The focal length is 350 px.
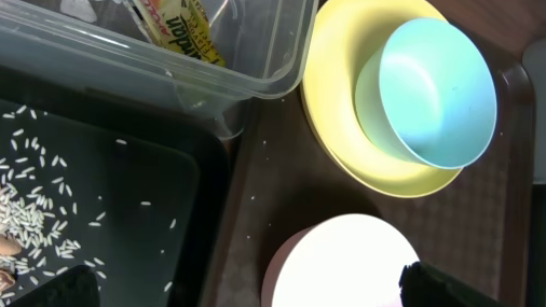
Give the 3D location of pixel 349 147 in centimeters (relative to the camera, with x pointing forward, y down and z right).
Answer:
(29.4, -0.5, 6.2)

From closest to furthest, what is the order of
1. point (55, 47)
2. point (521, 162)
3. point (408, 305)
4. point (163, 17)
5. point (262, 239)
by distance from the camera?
point (408, 305) < point (55, 47) < point (163, 17) < point (262, 239) < point (521, 162)

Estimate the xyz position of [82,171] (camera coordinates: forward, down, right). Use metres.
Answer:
(0.211, 0.012, -0.120)

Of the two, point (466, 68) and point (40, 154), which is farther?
point (466, 68)

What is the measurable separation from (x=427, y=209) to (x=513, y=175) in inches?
4.64

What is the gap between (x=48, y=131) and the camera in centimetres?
20.7

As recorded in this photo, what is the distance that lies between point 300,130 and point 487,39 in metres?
0.26

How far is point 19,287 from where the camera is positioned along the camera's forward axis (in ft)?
0.62

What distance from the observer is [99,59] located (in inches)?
6.34

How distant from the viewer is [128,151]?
0.738 feet

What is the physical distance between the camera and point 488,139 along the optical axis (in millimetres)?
290

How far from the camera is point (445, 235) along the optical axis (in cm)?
32.6

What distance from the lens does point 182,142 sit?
0.23 meters

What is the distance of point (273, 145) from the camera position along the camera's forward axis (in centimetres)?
26.9

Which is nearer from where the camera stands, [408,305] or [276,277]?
[408,305]

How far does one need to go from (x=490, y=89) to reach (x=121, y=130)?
11.52 inches

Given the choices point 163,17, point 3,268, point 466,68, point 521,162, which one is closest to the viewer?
point 3,268

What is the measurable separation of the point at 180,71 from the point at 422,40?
0.23m

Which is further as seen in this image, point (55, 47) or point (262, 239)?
point (262, 239)

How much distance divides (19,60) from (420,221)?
0.32 meters

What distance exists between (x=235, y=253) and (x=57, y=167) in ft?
0.42

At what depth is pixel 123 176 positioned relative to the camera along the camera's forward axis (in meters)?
0.22

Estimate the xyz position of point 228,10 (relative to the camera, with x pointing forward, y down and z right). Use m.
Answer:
(0.270, -0.111, -0.035)
